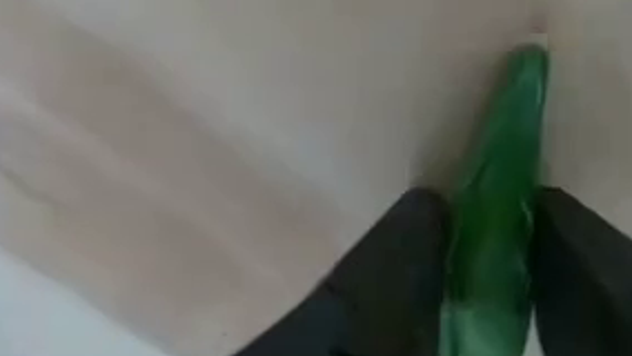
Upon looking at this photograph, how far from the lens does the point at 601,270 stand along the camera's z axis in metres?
0.075

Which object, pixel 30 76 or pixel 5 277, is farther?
pixel 5 277

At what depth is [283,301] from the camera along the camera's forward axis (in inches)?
4.83

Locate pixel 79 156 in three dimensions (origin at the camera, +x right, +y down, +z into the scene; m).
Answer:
(-0.033, -0.003, 0.109)

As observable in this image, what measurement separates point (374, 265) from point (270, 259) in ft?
0.134

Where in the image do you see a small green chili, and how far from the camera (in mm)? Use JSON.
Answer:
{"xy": [515, 119], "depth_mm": 94}

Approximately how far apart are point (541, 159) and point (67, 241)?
7.3 cm

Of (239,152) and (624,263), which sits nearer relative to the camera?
(624,263)

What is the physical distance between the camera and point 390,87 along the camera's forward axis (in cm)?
10.0

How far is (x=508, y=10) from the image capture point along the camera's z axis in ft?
0.301

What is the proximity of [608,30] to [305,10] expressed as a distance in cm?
4.1

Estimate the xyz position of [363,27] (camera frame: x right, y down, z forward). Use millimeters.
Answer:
(7, -20, 95)

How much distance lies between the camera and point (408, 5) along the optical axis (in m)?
0.093

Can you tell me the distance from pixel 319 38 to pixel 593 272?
46 mm

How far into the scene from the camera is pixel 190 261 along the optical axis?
11.9cm

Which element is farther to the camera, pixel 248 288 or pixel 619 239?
pixel 248 288

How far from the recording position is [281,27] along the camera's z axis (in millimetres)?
96

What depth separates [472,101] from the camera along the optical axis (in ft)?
0.327
